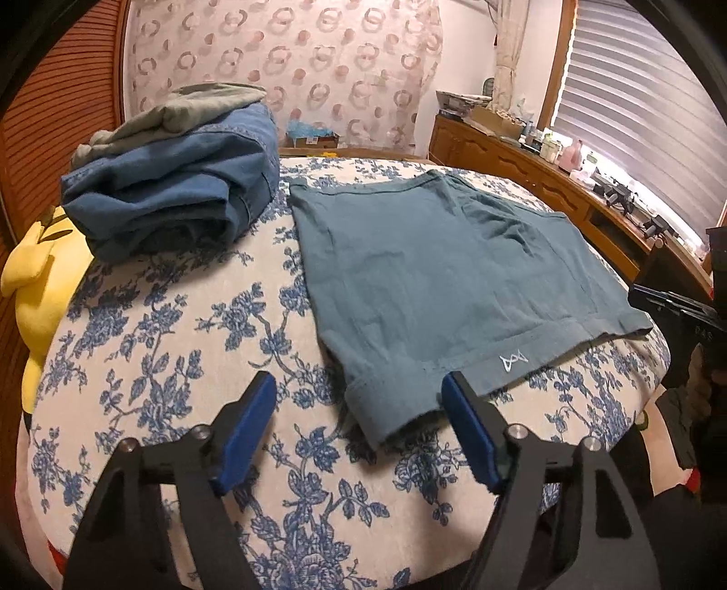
Query: From where the camera sits, does the point at (226, 378) lie nearer than the pants located at (436, 291)? (yes/no)
Result: Yes.
Query: From where the camera is, is the point at (360, 511) the more distant one compared to the floral bed located at (173, 363)? (yes/no)
Result: No.
Query: Pick the nearer of the point at (343, 417) and the point at (304, 88).
Result: point at (343, 417)
Query: The floral bed located at (173, 363) from the pants located at (436, 291), distance? (Unit: metres)
Result: 0.180
